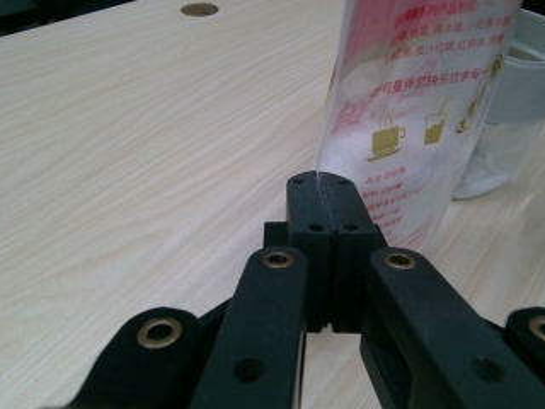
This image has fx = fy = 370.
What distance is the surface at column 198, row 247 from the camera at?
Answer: 229 mm
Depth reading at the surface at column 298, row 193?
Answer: 109 mm
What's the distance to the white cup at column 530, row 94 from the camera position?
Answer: 191 mm
